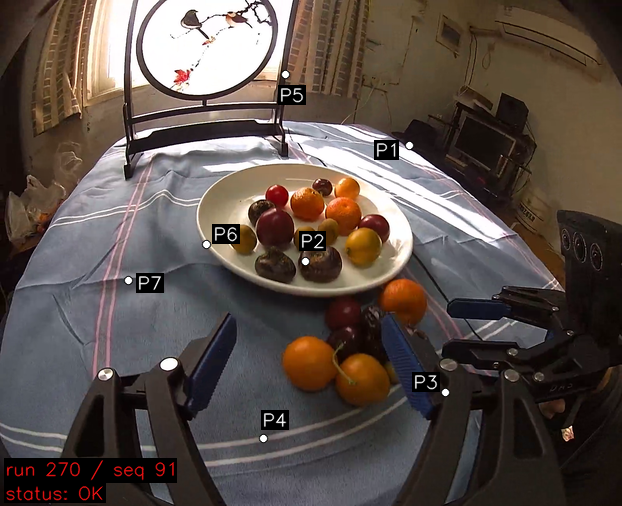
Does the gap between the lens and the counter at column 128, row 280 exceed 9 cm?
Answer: yes
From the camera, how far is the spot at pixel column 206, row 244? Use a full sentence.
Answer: The z-distance from the camera to the spot at pixel column 206, row 244 is 20.4 cm.
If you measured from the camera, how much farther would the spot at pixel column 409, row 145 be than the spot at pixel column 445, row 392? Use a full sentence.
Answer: Seen from the camera, the spot at pixel column 409, row 145 lies further off than the spot at pixel column 445, row 392 by about 115.4 cm.
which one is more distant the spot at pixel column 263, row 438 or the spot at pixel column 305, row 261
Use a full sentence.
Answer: Of the spot at pixel column 263, row 438 and the spot at pixel column 305, row 261, the camera is farther from the spot at pixel column 305, row 261.
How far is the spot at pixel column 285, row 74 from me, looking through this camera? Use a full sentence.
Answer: Seen from the camera, the spot at pixel column 285, row 74 lies at a depth of 42.0 cm.
